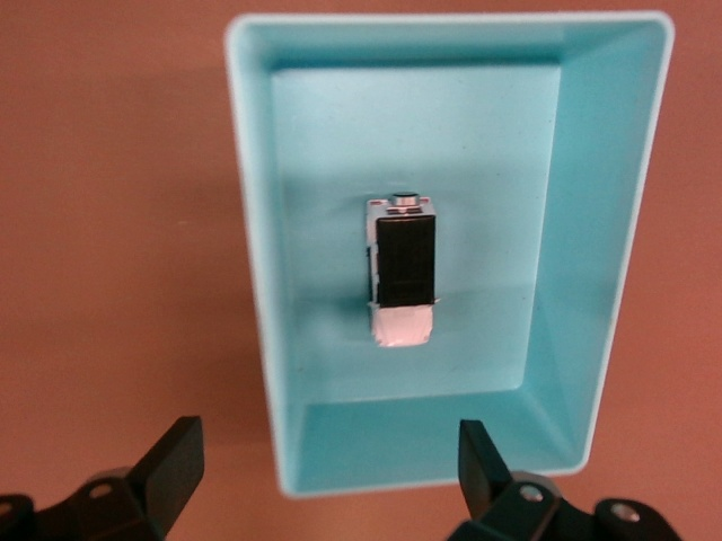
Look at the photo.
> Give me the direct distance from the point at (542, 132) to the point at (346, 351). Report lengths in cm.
24.7 centimetres
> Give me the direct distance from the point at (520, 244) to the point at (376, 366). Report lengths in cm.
17.0 centimetres
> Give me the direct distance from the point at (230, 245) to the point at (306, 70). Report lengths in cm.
14.8 centimetres
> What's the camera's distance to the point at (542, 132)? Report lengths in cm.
34.6 centimetres
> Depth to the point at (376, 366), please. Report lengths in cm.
40.6 centimetres
